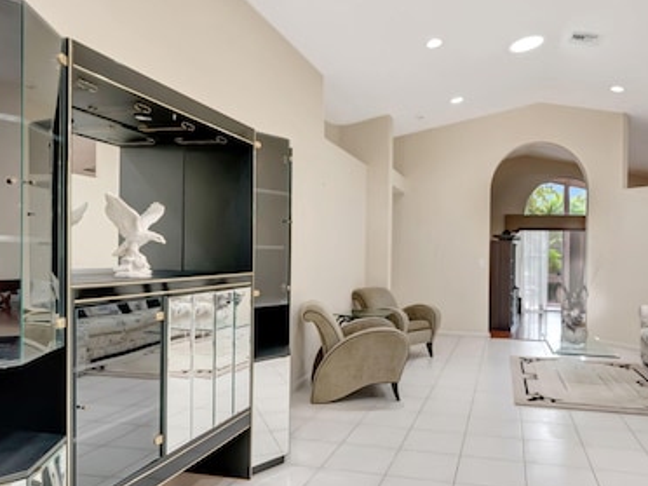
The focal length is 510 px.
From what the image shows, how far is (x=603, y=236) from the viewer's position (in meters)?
7.33

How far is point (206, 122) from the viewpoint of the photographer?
2702 millimetres

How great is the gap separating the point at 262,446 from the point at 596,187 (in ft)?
21.7

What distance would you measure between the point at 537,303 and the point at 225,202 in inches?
445

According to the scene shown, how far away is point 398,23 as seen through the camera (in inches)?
175

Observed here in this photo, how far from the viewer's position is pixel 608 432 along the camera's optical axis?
3.73m

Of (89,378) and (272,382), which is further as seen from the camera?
(272,382)

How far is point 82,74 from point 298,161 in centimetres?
314

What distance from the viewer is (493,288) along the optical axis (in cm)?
878

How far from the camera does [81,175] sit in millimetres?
2637

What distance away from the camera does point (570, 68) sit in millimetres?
5809

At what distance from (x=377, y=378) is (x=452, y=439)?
107cm

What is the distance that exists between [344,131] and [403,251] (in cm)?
240

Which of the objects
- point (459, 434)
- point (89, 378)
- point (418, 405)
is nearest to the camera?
point (89, 378)

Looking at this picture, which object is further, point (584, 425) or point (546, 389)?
point (546, 389)

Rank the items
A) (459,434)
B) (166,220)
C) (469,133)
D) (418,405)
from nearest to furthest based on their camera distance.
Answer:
(166,220) → (459,434) → (418,405) → (469,133)

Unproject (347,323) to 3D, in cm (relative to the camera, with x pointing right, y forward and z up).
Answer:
(28, 548, -86)

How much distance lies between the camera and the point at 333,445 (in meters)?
3.65

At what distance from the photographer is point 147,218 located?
2.55m

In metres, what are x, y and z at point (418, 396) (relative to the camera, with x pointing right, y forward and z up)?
(0.94, 4.88, -1.50)

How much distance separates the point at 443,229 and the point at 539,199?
13.5 ft

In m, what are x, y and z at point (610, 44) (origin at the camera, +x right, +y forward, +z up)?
(2.94, 4.95, 2.04)

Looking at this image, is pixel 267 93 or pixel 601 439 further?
pixel 267 93
